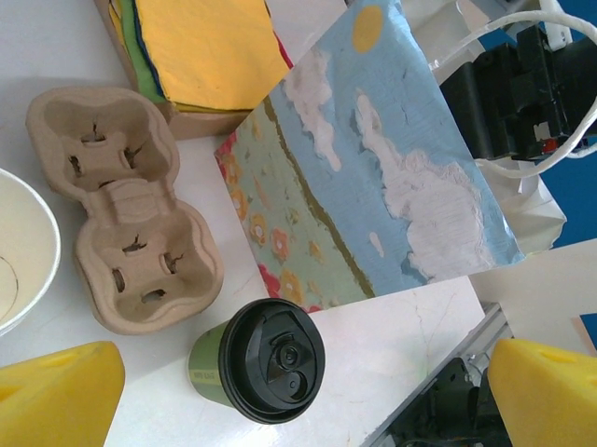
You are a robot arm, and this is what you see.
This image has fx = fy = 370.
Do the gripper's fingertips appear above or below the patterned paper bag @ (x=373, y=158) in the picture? below
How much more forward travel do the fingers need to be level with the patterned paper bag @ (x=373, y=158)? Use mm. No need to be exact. 192 millimeters
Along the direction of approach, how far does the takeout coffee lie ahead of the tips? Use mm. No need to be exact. 117 millimeters
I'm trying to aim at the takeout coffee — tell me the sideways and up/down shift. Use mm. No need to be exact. 25 millimeters to the left and 124 millimeters down
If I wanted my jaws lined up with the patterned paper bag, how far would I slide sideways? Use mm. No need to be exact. 51 millimeters to the right
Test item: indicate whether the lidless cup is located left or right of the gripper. left
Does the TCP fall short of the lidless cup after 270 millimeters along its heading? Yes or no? no
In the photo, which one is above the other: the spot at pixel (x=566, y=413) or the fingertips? the fingertips
